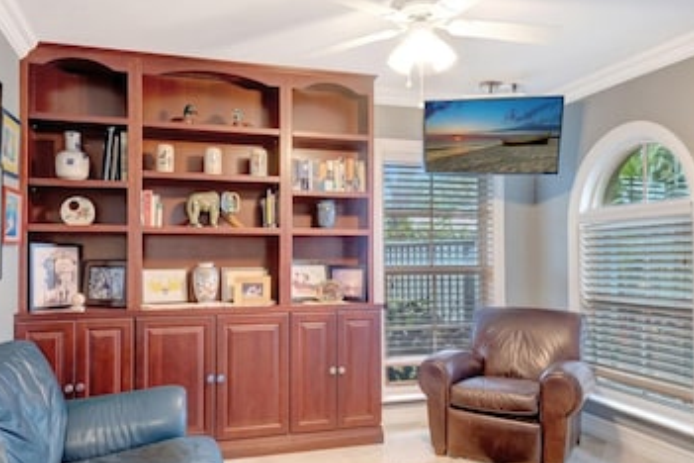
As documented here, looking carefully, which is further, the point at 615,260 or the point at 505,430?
the point at 615,260

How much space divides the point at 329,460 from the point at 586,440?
71.4 inches

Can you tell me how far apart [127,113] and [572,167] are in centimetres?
321

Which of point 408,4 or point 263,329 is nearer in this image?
point 408,4

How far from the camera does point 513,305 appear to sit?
188 inches

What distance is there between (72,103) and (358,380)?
104 inches

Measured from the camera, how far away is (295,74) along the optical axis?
3.99m

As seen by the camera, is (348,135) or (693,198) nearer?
(693,198)

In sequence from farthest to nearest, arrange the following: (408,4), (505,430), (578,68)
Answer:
(578,68) → (505,430) → (408,4)

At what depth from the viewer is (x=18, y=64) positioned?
3403 millimetres

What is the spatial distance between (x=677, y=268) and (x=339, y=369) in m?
2.25

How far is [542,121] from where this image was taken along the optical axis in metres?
4.06

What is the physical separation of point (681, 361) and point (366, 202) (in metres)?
2.26

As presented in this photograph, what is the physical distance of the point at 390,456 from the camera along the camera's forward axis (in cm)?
369

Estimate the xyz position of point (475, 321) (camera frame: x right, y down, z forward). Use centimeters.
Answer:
(94, 66, 423)

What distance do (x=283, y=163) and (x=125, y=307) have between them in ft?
4.53

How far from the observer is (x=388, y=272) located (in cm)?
459

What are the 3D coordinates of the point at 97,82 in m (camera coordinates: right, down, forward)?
(-1.66, -0.99, 3.87)

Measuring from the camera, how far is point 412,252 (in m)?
4.69

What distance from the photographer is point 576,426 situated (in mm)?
3467

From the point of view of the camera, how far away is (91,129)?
3.81m

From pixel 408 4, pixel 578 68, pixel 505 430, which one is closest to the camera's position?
pixel 408 4

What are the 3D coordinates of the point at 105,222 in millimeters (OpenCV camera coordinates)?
(-1611, -56, 3854)
